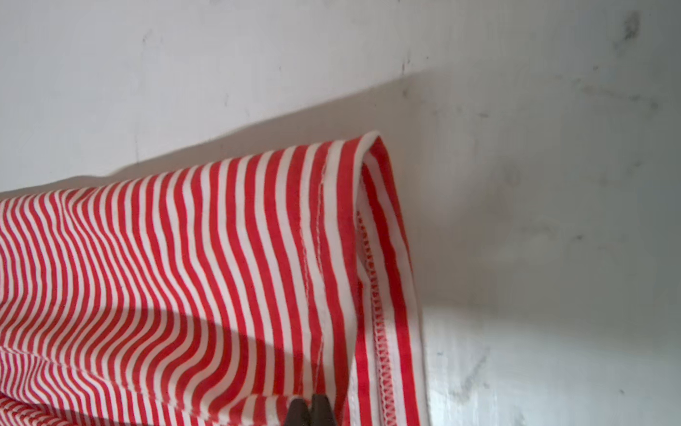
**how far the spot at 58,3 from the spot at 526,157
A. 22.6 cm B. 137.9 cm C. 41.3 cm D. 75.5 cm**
A.

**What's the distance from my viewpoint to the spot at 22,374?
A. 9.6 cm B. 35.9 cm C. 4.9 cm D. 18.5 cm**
D.

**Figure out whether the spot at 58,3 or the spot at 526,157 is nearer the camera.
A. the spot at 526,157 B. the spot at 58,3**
A.

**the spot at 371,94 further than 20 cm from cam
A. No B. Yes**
A.

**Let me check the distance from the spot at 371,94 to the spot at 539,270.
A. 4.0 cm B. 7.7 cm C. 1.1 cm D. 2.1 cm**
B.

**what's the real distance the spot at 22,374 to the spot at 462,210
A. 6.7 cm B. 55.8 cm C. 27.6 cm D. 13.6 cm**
C.

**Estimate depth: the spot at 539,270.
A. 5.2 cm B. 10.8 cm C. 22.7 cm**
B.

